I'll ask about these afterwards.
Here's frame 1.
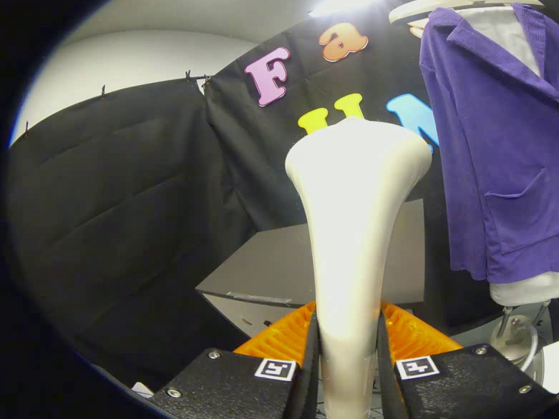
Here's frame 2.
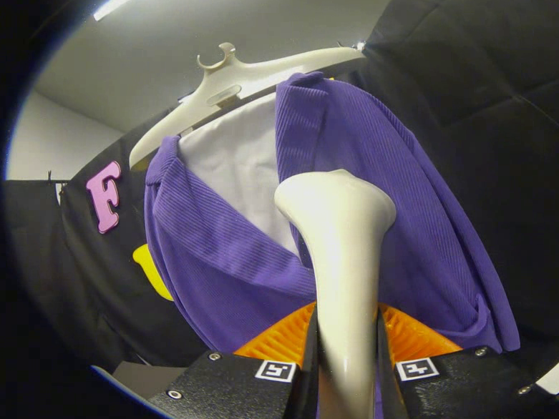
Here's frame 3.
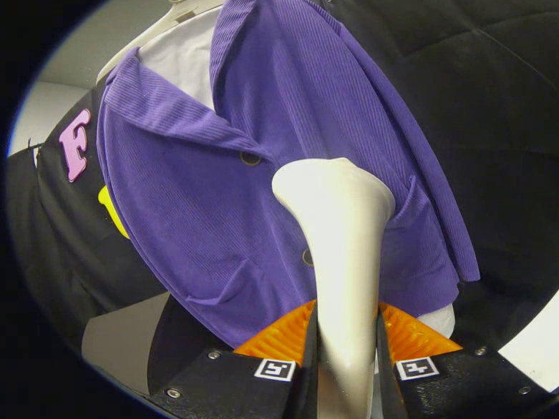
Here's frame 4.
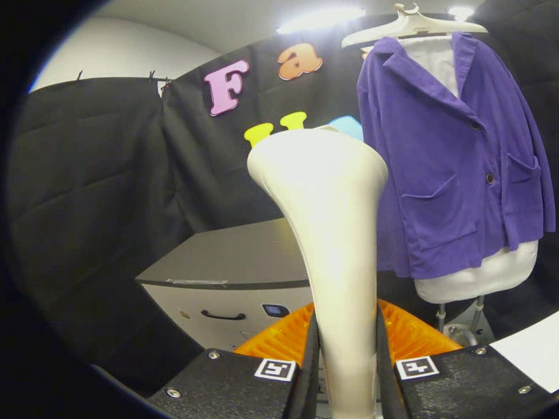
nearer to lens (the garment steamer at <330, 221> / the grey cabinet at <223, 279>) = garment steamer
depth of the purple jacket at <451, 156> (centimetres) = 34.4
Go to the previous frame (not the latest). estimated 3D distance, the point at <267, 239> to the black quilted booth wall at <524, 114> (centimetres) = 63.1
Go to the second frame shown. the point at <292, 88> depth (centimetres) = 20.6
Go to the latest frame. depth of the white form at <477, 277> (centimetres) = 35.4
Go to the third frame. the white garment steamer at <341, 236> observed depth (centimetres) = 12.0
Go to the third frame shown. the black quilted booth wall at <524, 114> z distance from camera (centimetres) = 26.8
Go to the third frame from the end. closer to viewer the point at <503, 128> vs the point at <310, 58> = point at <310, 58>
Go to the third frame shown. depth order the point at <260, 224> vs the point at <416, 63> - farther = point at <416, 63>
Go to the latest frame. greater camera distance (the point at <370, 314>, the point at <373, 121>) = point at <373, 121>
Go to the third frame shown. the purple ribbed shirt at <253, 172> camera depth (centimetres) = 21.4
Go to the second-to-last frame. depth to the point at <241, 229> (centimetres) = 23.6
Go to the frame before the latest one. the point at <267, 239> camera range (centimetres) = 23.2
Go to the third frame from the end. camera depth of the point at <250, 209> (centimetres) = 23.5
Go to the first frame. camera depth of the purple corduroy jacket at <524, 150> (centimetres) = 19.7
